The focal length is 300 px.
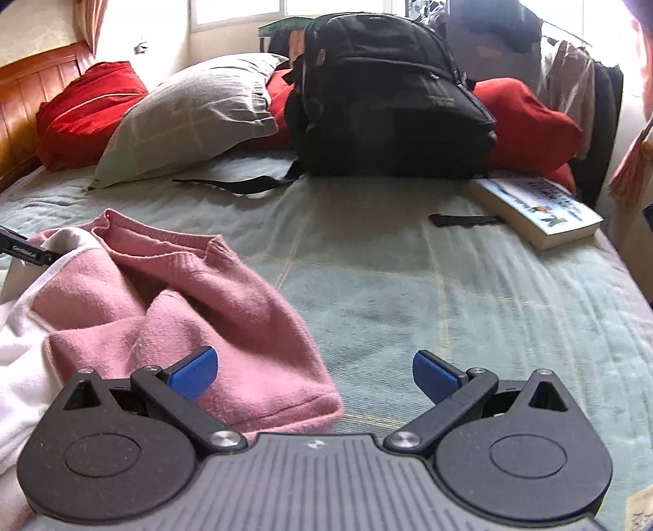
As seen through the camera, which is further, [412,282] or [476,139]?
[476,139]

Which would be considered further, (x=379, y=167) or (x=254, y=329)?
(x=379, y=167)

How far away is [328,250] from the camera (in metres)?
0.329

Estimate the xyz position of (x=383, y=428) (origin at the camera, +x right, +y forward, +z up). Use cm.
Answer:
(4.4, 18.2, -9.8)

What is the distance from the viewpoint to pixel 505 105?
0.499m

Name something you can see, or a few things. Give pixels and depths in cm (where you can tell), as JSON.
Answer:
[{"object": "paperback book", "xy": [535, 213], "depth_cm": 38.5}, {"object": "wooden headboard", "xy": [29, 102]}, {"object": "green bedspread", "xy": [449, 294], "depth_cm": 27.8}, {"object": "red cushion", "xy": [88, 110], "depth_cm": 69.0}, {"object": "black backpack", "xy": [388, 94], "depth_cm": 36.0}, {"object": "grey-green pillow", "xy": [192, 119], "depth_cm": 49.1}]

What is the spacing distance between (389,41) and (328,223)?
362 millimetres

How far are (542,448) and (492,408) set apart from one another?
34 millimetres

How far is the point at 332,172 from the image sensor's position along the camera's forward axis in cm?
48.0

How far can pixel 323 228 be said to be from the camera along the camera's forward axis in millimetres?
363

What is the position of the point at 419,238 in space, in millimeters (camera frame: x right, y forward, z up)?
(123, 349, 51)

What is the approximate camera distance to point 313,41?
414 mm

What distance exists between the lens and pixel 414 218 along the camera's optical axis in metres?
0.383

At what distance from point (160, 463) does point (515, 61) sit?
184.9cm

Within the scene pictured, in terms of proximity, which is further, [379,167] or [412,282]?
[379,167]

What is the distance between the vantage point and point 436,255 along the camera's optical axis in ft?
1.069

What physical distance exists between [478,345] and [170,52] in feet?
8.515

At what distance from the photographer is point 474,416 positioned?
0.068 metres
